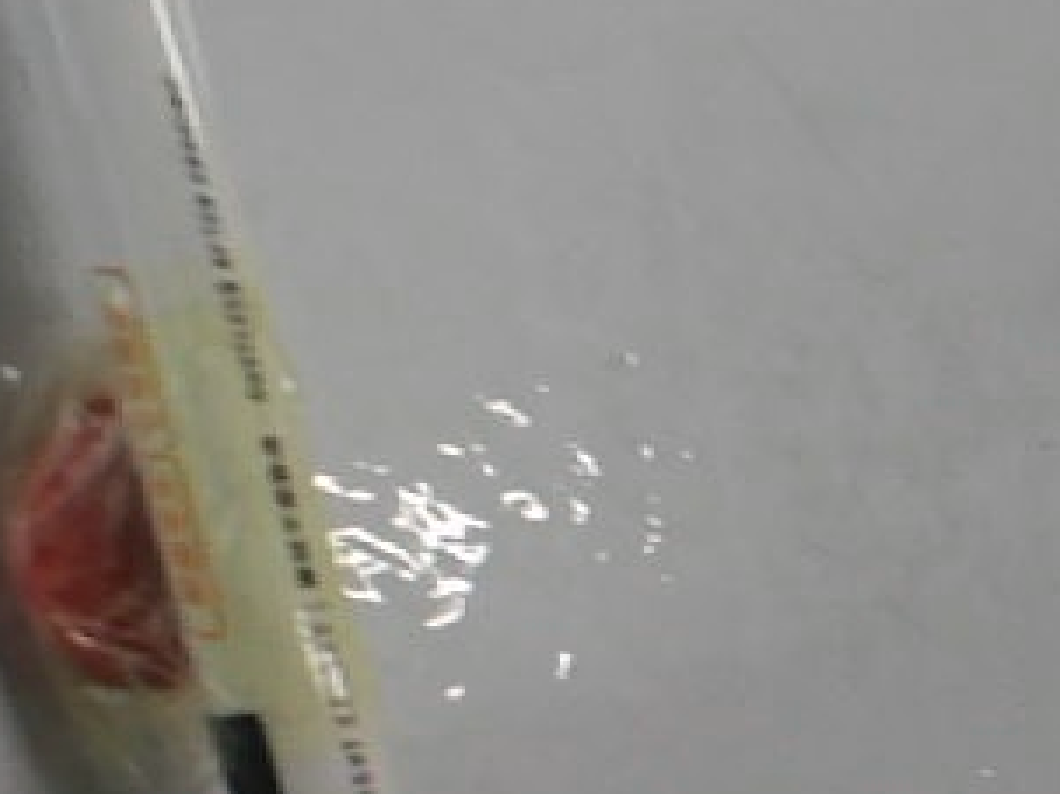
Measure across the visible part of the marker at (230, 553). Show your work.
Physical span: about 1.5 cm
Edges: (165, 572), (324, 528)
Apparent span = sqrt((324 - 165)^2 + (572 - 528)^2) = 165 px
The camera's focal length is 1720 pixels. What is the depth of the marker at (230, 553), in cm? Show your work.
Distance = focal length * physical span / apparent span = 1720 * 1.5 / 165 = 15.6 cm
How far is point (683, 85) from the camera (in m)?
0.240
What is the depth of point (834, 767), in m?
0.251
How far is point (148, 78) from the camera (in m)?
0.148
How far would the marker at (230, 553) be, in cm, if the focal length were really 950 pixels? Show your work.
Distance = focal length * physical span / apparent span = 950 * 1.5 / 165 = 8.6 cm
